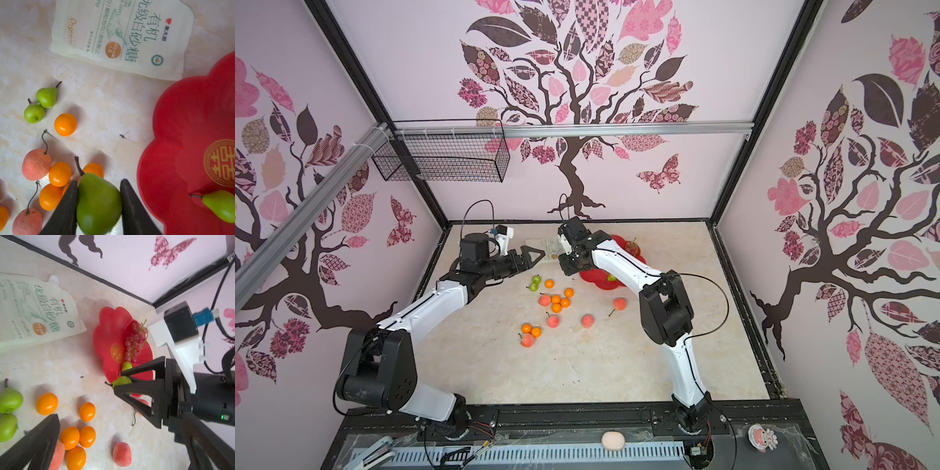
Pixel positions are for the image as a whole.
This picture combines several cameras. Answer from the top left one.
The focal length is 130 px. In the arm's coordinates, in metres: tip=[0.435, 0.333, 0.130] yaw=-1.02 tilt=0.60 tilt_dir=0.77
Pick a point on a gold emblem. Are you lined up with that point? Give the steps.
Gold emblem: at (228, 162)
Spot straight below the gripper: (98, 187)
Error right in the picture ≈ 0.164 m
Error up in the picture ≈ -0.007 m, ignoring height (the point only appears above the landing spot because of the viewpoint)
Picture right, in the arm's axes = (cos(yaw), sin(yaw)) = (cos(-1.02), sin(-1.02)) = (0.523, -0.852)
Picture up, in the arm's axes = (-sin(yaw), cos(yaw)) = (0.852, 0.523)
Move = error right × picture right + error up × picture up = 0.164 × (0.523, -0.852) + (-0.007) × (0.852, 0.523) = (0.080, -0.143) m
Target = tip + move = (0.435, 0.333) + (0.080, -0.143) = (0.515, 0.190) m
Distance to move = √(0.080² + (-0.143)²) = 0.164 m
Lined up (within 0.02 m)? 0.164 ≥ 0.02, so no
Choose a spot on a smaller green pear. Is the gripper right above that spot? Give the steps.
Smaller green pear: at (221, 205)
Spot straight below the gripper: (98, 187)
Error right in the picture ≈ 0.136 m
Error up in the picture ≈ -0.048 m
Picture right, in the arm's axes = (cos(yaw), sin(yaw)) = (cos(-1.02), sin(-1.02)) = (0.523, -0.852)
Picture up, in the arm's axes = (-sin(yaw), cos(yaw)) = (0.852, 0.523)
Move = error right × picture right + error up × picture up = 0.136 × (0.523, -0.852) + (-0.048) × (0.852, 0.523) = (0.030, -0.141) m
Target = tip + move = (0.435, 0.333) + (0.030, -0.141) = (0.465, 0.192) m
Distance to move = √(0.030² + (-0.141)²) = 0.144 m
Lined up (within 0.02 m)? 0.144 ≥ 0.02, so no
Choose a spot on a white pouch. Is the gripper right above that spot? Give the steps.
White pouch: at (121, 34)
Spot straight below the gripper: (98, 187)
Error right in the picture ≈ 0.024 m
Error up in the picture ≈ 0.175 m
Picture right, in the arm's axes = (cos(yaw), sin(yaw)) = (cos(-1.02), sin(-1.02)) = (0.523, -0.852)
Picture up, in the arm's axes = (-sin(yaw), cos(yaw)) = (0.852, 0.523)
Move = error right × picture right + error up × picture up = 0.024 × (0.523, -0.852) + 0.175 × (0.852, 0.523) = (0.162, 0.071) m
Target = tip + move = (0.435, 0.333) + (0.162, 0.071) = (0.597, 0.404) m
Distance to move = √(0.162² + 0.071²) = 0.177 m
Lined up (within 0.02 m)? 0.177 ≥ 0.02, so no
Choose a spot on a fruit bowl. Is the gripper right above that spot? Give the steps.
Fruit bowl: at (221, 102)
Spot straight below the gripper: (98, 187)
Error right in the picture ≈ 0.156 m
Error up in the picture ≈ 0.070 m
Picture right, in the arm's axes = (cos(yaw), sin(yaw)) = (cos(-1.02), sin(-1.02)) = (0.523, -0.852)
Picture up, in the arm's axes = (-sin(yaw), cos(yaw)) = (0.852, 0.523)
Move = error right × picture right + error up × picture up = 0.156 × (0.523, -0.852) + 0.070 × (0.852, 0.523) = (0.141, -0.096) m
Target = tip + move = (0.435, 0.333) + (0.141, -0.096) = (0.576, 0.237) m
Distance to move = √(0.141² + (-0.096)²) = 0.171 m
Lined up (within 0.02 m)? 0.171 ≥ 0.02, so no
